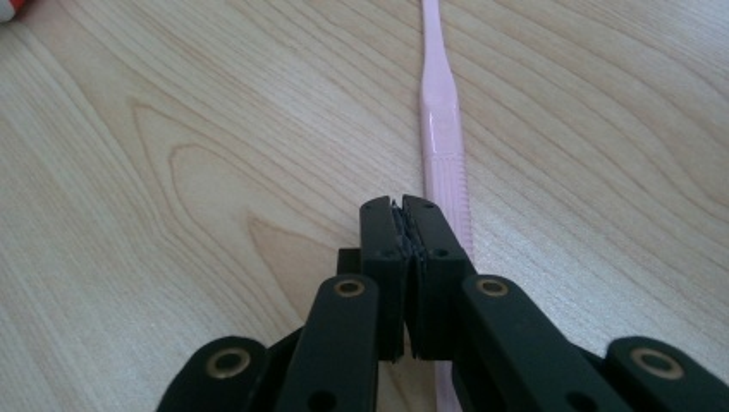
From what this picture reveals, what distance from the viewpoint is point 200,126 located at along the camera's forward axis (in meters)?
0.14

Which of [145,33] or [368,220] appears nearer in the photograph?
[368,220]

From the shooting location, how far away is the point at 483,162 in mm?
121

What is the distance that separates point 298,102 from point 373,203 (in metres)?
0.06

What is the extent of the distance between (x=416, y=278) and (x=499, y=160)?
0.06 metres

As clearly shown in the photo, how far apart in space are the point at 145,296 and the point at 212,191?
39 millimetres

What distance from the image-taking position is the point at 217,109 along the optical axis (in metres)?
0.14

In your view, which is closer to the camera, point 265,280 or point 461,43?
point 265,280

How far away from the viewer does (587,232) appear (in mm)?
110

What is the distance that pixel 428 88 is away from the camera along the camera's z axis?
5.13 inches

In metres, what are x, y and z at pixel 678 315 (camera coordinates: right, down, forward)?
(0.086, 0.030, 0.101)

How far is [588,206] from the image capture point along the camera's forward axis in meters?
0.11

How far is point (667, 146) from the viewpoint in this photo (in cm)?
11.6

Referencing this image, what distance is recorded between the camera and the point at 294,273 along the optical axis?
0.380ft

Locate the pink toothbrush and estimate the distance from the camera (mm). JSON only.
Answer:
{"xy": [444, 146], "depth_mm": 123}

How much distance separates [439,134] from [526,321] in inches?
3.04

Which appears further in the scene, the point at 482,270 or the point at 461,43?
the point at 461,43

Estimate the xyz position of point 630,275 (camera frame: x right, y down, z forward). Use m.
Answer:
(0.076, 0.020, 0.105)
